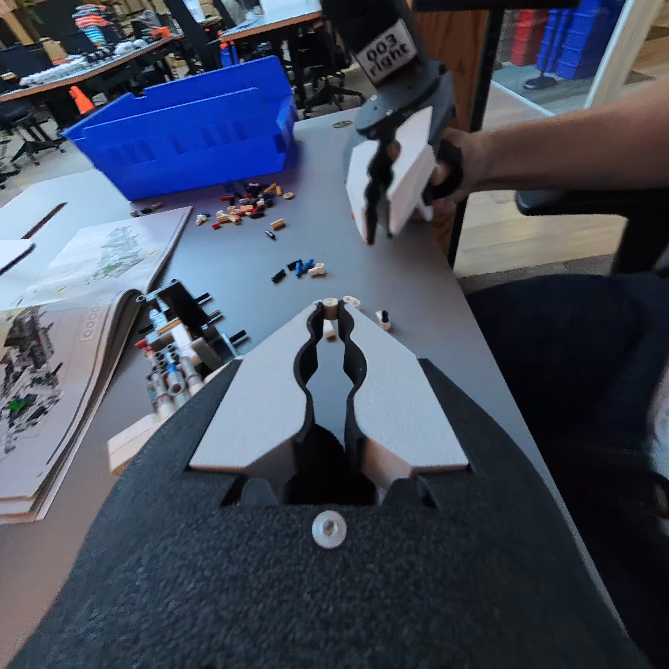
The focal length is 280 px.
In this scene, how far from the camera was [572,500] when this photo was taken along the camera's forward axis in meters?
0.223

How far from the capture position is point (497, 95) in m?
2.522

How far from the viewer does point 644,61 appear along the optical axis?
2.297 meters

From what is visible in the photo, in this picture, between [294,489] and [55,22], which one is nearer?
[294,489]

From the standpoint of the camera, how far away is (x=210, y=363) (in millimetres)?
177

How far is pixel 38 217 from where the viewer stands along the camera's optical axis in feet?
1.623

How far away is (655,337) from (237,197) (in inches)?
19.28

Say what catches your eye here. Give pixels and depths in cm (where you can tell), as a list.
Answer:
- blue bin (188, 130): 38.0 cm
- open manual (90, 289)
- small white connector (330, 312): 13.9 cm

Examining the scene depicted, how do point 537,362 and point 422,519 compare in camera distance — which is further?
point 537,362

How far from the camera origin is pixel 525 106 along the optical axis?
226.6cm

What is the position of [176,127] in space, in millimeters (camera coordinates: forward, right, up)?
(375, -211, 278)

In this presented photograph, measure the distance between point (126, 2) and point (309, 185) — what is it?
7.658 m

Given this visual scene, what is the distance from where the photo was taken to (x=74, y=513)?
0.172m

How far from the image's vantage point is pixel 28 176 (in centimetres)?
349.2

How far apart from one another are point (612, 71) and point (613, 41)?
12.6 cm

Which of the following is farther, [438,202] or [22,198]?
[22,198]

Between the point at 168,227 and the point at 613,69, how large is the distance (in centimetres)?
241.1

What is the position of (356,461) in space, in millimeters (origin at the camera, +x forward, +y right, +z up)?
(75, 6, -34)
